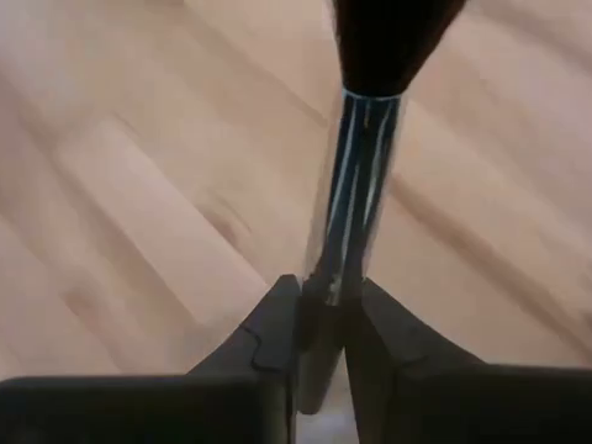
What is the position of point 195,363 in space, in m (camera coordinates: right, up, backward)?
(-0.055, -0.078, -0.217)

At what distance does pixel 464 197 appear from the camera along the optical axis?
0.228 metres

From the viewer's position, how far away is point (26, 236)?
0.241 meters

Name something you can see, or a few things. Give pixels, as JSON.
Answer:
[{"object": "brush", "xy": [363, 136]}]

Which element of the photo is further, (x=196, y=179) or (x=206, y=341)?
(x=196, y=179)

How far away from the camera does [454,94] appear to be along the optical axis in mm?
243

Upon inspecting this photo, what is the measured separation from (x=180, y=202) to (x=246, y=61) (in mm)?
102

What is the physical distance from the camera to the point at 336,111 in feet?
0.806

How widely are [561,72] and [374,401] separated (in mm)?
250

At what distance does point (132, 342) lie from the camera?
22.2 cm

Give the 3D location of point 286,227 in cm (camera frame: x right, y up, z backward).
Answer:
(-0.6, -0.3, -23.1)

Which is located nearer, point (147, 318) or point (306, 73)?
point (147, 318)

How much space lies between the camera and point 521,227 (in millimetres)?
222

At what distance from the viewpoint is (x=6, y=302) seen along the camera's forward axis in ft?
0.762

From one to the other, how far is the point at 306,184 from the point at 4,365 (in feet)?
0.675

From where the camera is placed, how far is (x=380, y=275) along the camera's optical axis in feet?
0.725

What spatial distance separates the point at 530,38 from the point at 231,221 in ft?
0.699
